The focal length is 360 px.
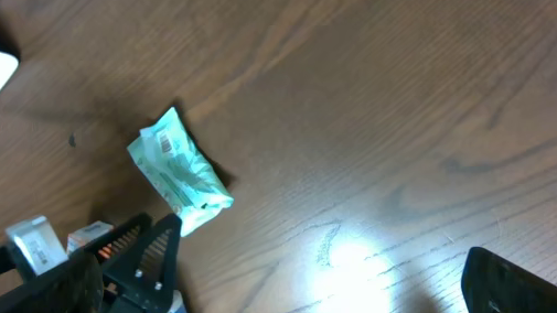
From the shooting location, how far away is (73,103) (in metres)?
0.437

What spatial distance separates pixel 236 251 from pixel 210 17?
26.6 centimetres

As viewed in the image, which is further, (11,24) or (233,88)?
(11,24)

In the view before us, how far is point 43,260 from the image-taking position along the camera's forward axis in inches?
10.40

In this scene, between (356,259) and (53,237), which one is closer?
(53,237)

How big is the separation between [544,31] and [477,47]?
0.187 ft

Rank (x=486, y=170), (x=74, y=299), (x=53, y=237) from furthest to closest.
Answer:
1. (x=486, y=170)
2. (x=53, y=237)
3. (x=74, y=299)

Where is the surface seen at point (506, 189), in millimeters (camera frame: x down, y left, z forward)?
(32, -223, 349)

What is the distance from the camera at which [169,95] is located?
16.09 inches

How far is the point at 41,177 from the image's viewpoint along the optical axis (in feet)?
1.521

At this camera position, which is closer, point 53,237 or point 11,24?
point 53,237

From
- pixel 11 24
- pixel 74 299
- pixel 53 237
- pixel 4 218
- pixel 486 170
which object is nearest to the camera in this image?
pixel 74 299

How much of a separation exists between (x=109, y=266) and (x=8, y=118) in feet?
1.059

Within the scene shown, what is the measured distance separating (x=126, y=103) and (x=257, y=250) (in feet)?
0.764

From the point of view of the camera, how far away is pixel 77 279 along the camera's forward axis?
8.5 centimetres

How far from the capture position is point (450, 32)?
1.111 ft

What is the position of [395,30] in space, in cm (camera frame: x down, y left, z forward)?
(-12.4, -11.5, 34.9)

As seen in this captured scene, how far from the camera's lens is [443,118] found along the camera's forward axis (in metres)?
0.351

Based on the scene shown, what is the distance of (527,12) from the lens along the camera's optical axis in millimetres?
323

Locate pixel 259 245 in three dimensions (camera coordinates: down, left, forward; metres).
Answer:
(0.102, 0.021, 0.412)

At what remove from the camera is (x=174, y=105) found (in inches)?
16.10

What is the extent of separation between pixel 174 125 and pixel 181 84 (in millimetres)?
48

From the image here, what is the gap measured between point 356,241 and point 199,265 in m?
0.190
